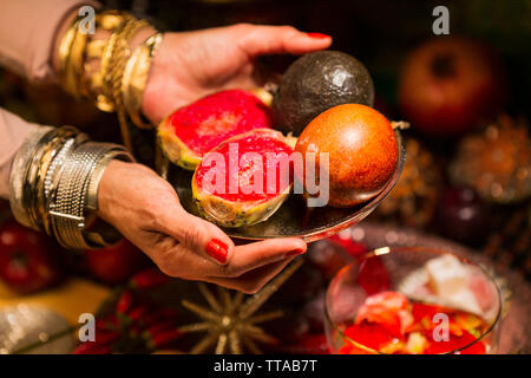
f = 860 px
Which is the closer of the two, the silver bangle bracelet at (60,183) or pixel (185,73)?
The silver bangle bracelet at (60,183)

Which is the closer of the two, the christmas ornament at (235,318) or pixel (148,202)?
Pixel (148,202)

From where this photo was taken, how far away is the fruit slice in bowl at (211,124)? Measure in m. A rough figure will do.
0.61 meters

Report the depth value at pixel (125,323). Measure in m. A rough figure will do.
0.65 meters

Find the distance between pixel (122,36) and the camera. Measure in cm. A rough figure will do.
67 centimeters

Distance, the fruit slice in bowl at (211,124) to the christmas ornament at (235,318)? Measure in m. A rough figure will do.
0.15 meters

